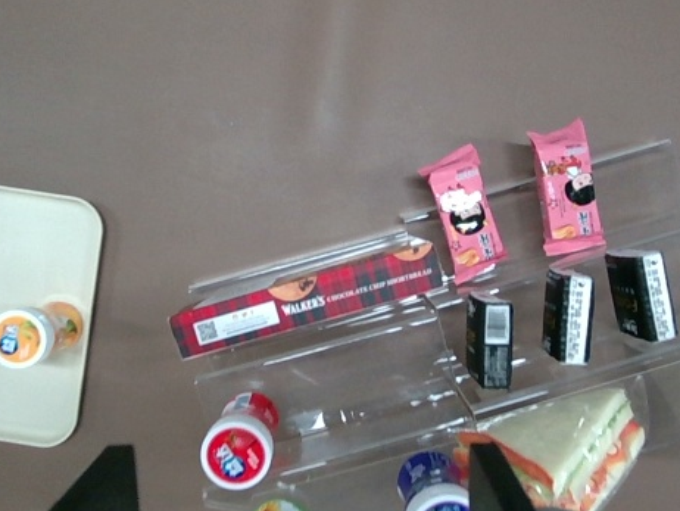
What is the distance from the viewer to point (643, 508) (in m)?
0.613

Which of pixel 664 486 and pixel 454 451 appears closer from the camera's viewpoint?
pixel 454 451

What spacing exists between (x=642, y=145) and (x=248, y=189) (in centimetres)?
42.2

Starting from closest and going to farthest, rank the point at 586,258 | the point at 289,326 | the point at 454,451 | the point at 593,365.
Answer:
the point at 454,451 → the point at 289,326 → the point at 586,258 → the point at 593,365

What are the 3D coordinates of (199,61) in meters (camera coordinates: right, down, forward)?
(-0.147, -0.204, 0.593)

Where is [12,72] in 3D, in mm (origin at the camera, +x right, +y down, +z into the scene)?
(-343, -191, 591)

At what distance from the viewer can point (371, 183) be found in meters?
0.598

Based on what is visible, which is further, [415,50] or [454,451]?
[415,50]

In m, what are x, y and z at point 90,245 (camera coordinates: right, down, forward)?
(-0.261, -0.011, 0.594)

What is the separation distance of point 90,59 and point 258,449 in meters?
0.435

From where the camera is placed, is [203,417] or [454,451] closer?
[454,451]

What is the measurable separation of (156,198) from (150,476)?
0.297 metres

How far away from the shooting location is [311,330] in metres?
0.588

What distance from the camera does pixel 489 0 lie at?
59.3 centimetres

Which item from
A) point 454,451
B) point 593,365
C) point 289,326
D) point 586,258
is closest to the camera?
point 454,451

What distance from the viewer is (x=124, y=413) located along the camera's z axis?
0.603m

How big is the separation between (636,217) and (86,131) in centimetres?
59.0

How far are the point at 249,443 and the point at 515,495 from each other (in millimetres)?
355

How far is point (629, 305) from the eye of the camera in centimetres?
49.0

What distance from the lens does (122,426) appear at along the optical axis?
1.980ft

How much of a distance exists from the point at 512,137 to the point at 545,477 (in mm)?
363

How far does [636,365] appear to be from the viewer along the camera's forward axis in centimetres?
57.9

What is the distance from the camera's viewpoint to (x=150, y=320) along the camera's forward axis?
1.971ft
